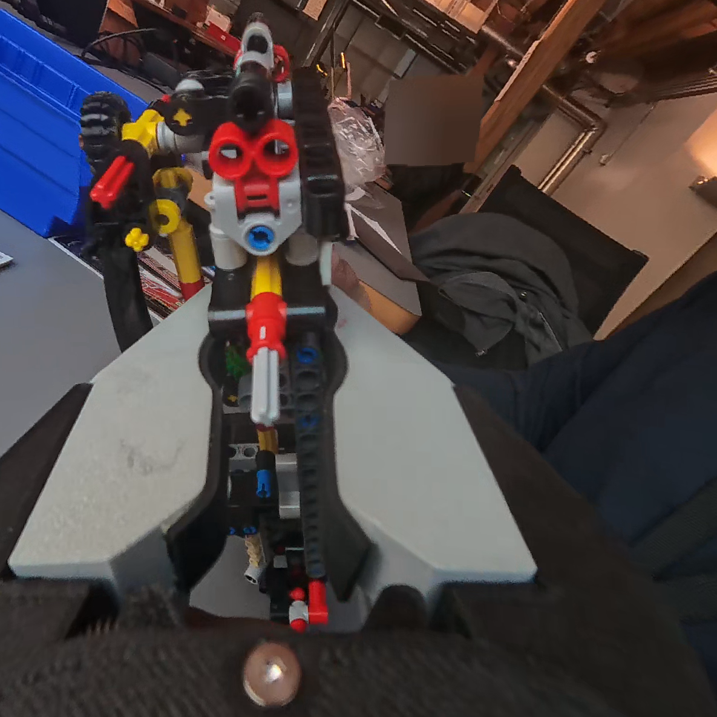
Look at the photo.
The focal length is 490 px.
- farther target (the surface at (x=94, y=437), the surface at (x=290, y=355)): The surface at (x=290, y=355).
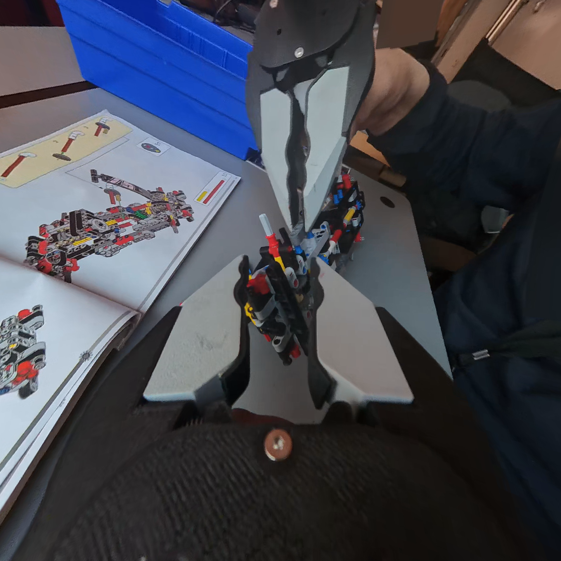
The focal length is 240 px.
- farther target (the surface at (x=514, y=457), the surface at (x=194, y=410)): The surface at (x=514, y=457).
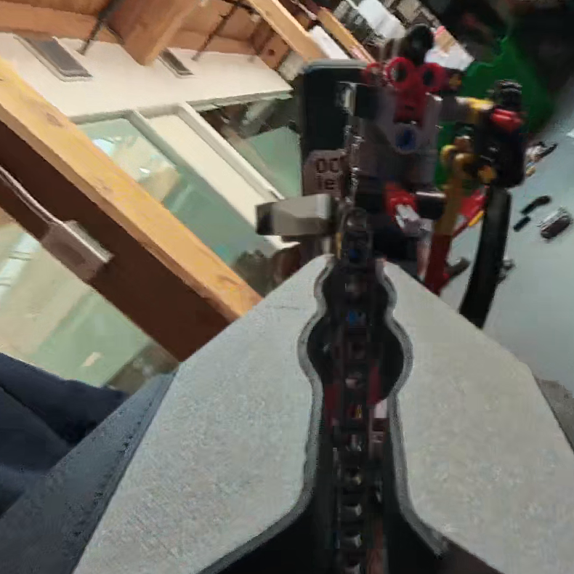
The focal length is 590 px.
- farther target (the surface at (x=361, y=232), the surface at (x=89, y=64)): The surface at (x=89, y=64).
